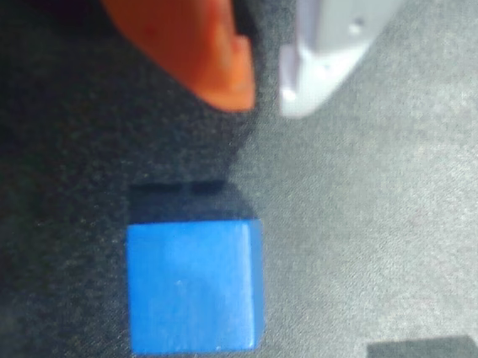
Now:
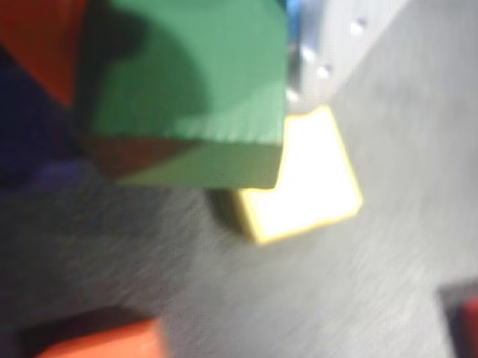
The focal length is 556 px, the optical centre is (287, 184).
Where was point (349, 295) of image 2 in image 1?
out of view
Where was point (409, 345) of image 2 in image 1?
out of view
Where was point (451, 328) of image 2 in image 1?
out of view
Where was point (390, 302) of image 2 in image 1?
out of view
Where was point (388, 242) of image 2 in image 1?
out of view
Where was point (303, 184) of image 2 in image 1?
out of view
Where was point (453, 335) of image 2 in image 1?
out of view
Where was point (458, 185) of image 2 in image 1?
out of view
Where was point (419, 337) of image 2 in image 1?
out of view
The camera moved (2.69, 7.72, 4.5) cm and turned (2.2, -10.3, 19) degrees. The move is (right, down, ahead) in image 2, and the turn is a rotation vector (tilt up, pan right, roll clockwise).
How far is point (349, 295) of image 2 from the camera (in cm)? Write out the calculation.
Match in image 1: out of view, so can't triangulate
Depth ~ 11.8 cm
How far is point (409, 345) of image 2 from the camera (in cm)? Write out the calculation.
Match in image 1: out of view, so can't triangulate
Depth ~ 11.8 cm
